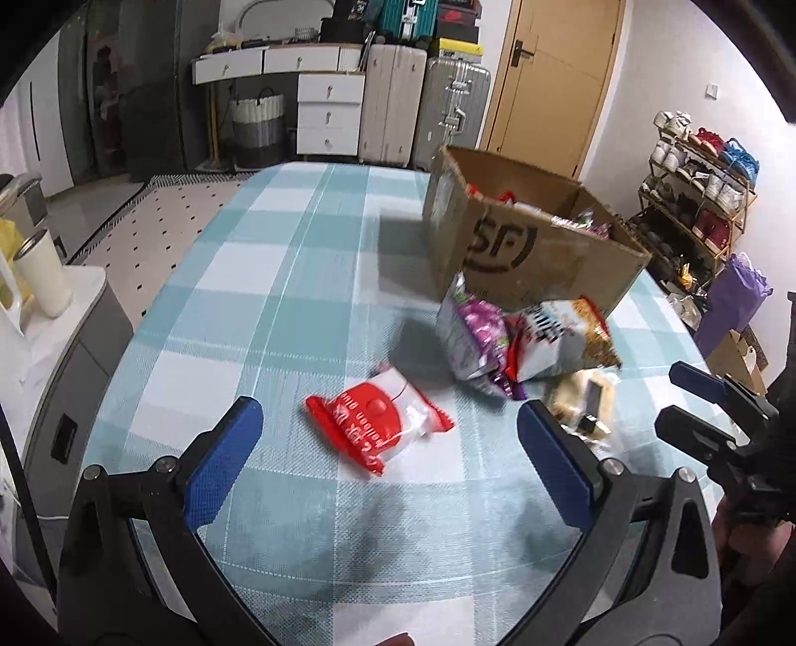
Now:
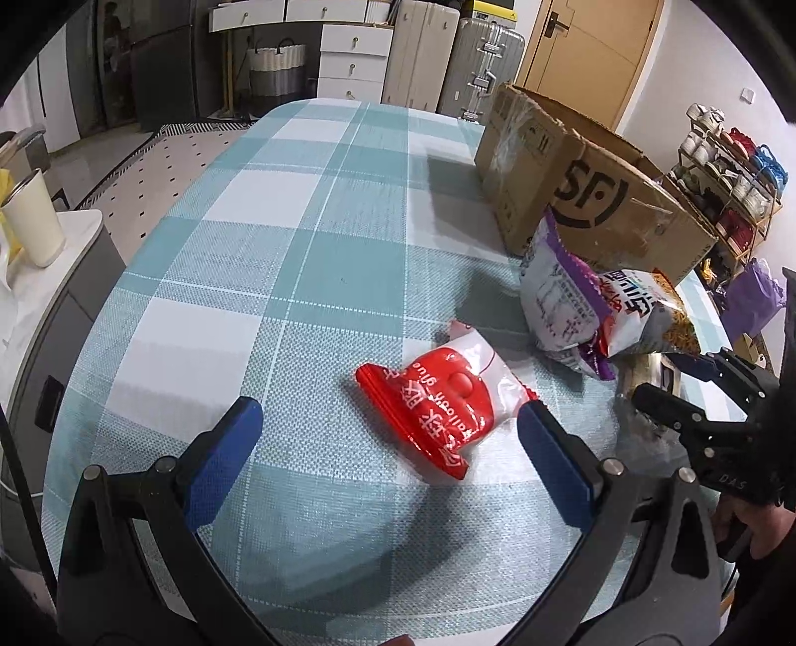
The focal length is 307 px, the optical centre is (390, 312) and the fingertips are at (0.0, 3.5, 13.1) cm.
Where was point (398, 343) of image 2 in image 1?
[341, 381]
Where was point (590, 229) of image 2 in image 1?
[509, 272]
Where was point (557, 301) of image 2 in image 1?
[454, 342]
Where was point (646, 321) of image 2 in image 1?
[558, 346]
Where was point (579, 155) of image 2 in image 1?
[484, 214]
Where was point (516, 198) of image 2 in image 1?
[442, 254]
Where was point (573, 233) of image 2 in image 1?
[492, 278]
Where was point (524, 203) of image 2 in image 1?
[446, 259]
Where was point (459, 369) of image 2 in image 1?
[375, 397]
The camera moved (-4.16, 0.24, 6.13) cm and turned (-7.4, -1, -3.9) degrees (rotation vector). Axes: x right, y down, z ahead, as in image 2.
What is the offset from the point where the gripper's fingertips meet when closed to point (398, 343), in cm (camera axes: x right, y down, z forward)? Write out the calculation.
Same point in image 1: (341, 381)
Lens distortion: small
With the camera's turn undone = (341, 381) rotated by (7.4, 1, 3.9) degrees = (344, 337)
Parallax in x = 344 - 398 = -54 px
Pixels from centre = 344 - 390 = -46 px
Depth = (focal length × move right - pixels from centre × move ahead) / parallax = (307 × (-4.16) - (-46) × 6.13) / (-54) = (-1277.12 - (-281.98)) / (-54) = -995.14 / (-54) = 18.4 cm
Right of the camera = (x - centre x) × depth / focal length = (398 - 390) × 18.4 / 307 = 0.5 cm
Down from the camera = (y - centre y) × depth / focal length = (343 - 312) × 18.4 / 307 = 1.9 cm
From the fingertips = (right, down, depth) - fingertips = (0.5, 1.9, 18.4) - (0.0, 3.5, 13.1) = (0.5, -1.6, 5.3) cm
Between the fingers? no
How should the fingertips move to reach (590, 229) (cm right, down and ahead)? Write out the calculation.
Same point in image 1: (509, 272)
Lens distortion: too large to triangulate
Depth by eye ≈ 20.1 cm
Right of the camera ≈ 16.0 cm
Down from the camera ≈ -6.6 cm
From the fingertips = (right, down, depth) - fingertips = (16.0, -6.6, 20.1) - (0.0, 3.5, 13.1) = (16.0, -10.1, 7.0) cm
Between the fingers? no
